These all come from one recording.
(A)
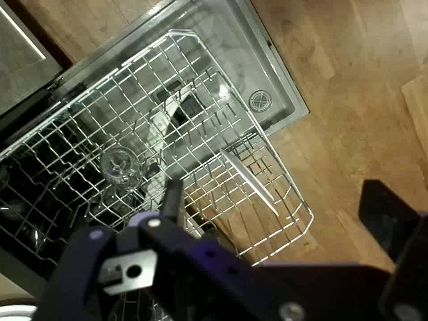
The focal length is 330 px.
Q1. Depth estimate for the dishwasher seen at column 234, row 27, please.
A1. approx. 41.1 inches

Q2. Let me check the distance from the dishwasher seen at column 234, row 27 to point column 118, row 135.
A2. approx. 21.8 inches

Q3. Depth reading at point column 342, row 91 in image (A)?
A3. approx. 55.6 inches

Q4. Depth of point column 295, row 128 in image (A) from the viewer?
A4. approx. 57.8 inches

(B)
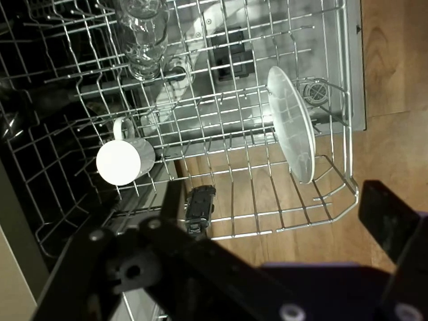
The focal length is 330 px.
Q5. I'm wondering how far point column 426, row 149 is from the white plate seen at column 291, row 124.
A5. approx. 37.4 inches

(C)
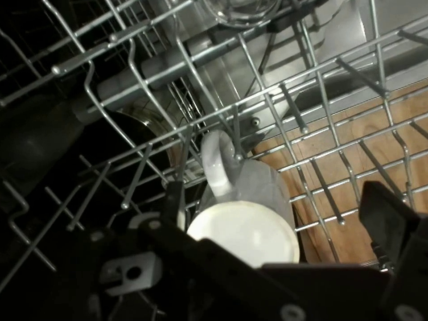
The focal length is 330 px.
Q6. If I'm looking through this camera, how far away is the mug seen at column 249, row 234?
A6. approx. 8.6 inches

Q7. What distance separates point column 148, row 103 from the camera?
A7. approx. 22.3 inches

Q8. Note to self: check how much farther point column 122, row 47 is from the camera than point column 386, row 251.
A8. approx. 5.1 inches

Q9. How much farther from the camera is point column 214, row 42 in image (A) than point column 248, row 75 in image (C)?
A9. 30.0 inches

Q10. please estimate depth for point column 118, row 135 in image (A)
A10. approx. 29.0 inches

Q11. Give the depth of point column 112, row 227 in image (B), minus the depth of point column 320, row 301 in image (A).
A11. 22.1 inches

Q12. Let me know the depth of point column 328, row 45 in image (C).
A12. approx. 11.2 inches

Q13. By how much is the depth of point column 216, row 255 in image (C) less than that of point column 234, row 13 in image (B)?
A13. 20.1 inches

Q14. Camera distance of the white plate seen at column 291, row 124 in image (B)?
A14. approx. 21.8 inches

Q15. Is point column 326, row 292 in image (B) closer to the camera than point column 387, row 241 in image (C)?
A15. yes

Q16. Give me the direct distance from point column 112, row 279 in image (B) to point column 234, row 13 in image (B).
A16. approx. 23.1 inches

